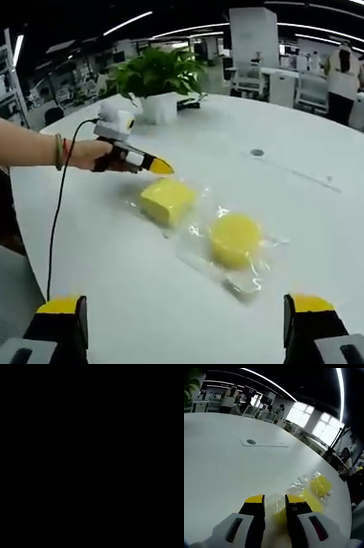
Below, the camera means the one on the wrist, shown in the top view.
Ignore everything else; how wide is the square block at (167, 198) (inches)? 3.7 inches.
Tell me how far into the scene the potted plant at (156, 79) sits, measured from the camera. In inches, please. 24.3 inches.
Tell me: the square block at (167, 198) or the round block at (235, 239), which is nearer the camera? The round block.
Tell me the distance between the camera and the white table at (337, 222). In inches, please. 12.4 inches.
